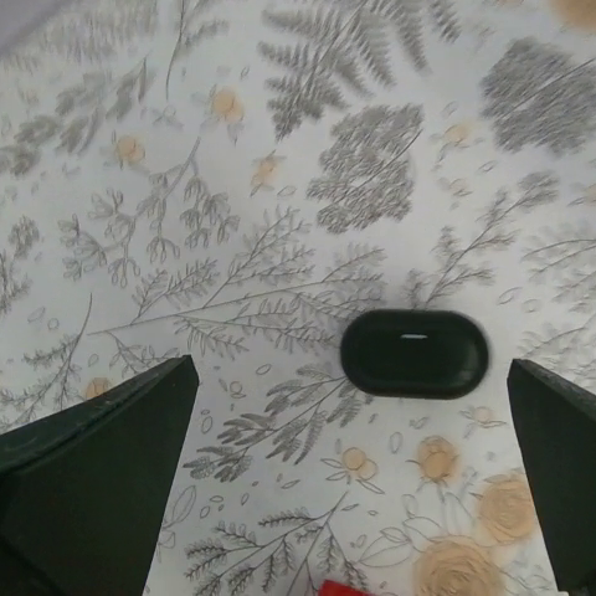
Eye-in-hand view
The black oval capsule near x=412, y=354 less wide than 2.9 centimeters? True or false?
False.
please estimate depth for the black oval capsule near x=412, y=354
23.3 centimeters.
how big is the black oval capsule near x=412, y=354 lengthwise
6.6 centimeters.
